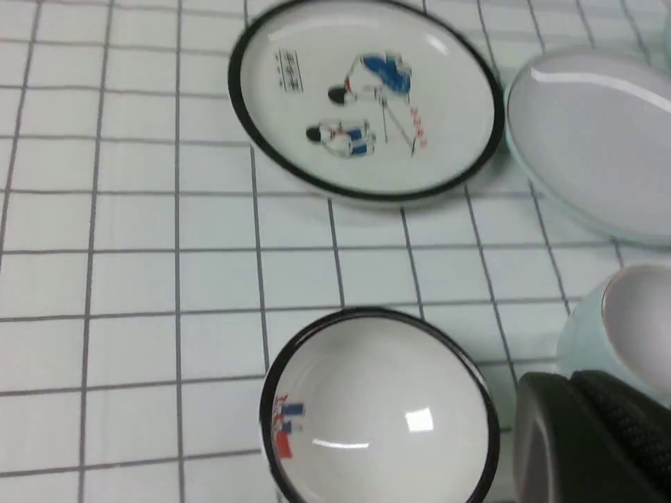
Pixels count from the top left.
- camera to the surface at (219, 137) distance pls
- 40.6 cm
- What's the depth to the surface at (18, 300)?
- 33.4 cm
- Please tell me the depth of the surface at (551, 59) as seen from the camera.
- 47.8 cm
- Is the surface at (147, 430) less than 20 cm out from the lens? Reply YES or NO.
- NO
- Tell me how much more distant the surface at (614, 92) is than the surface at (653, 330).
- 12.7 cm
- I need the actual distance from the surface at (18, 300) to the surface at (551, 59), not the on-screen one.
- 39.7 cm
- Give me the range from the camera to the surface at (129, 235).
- 36.3 cm
